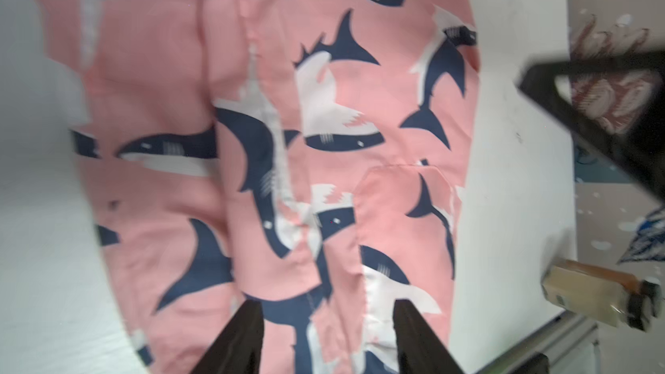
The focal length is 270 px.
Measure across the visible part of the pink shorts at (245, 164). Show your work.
Physical size ≈ 30.2 cm
Edge pixels: (77, 164), (467, 164)
Size in the image = 467 - 77 = 390 px
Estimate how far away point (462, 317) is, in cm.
32.6
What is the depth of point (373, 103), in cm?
22.5
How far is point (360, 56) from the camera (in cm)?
21.6
